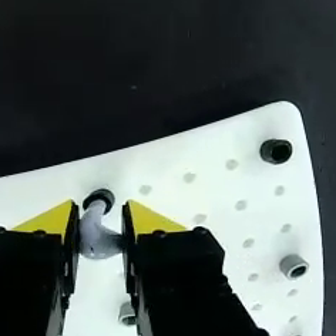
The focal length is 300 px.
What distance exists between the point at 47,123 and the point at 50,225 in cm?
6.4

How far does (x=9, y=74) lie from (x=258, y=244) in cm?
14.8

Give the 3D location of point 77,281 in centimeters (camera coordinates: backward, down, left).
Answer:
(-13.7, 5.8, 4.1)

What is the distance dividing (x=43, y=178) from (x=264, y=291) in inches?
4.83

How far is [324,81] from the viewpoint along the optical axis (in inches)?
5.39

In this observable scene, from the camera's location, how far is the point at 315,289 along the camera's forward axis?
0.14 meters

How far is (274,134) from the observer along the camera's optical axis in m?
0.13

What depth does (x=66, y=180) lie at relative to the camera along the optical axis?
131mm

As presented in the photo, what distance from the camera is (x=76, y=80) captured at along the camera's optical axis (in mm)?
132

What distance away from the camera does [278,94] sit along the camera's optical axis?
0.14 meters

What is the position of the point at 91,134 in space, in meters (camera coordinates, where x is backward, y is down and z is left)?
(-0.136, -0.015, 0.035)

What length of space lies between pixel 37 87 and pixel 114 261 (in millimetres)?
92

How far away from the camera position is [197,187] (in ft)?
0.44

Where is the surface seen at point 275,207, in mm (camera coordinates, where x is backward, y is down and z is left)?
(-136, 20, -51)

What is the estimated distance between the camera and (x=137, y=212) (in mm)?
101

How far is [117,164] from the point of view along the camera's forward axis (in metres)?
0.13

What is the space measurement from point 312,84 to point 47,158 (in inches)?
5.36
